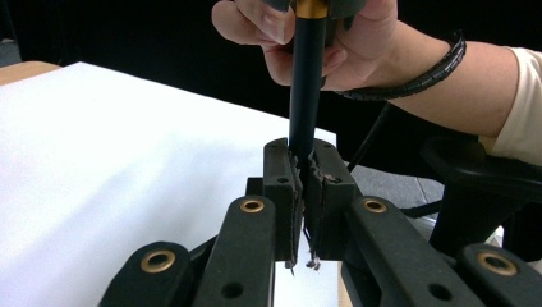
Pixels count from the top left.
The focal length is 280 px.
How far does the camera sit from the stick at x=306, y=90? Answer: Approx. 8 centimeters.
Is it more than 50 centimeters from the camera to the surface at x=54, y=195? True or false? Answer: False.
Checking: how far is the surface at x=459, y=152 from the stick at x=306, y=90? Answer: Approx. 34 centimeters.
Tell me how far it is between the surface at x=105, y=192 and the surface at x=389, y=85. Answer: Approx. 29 centimeters.
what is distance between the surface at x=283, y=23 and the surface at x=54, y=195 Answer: Approx. 27 centimeters.
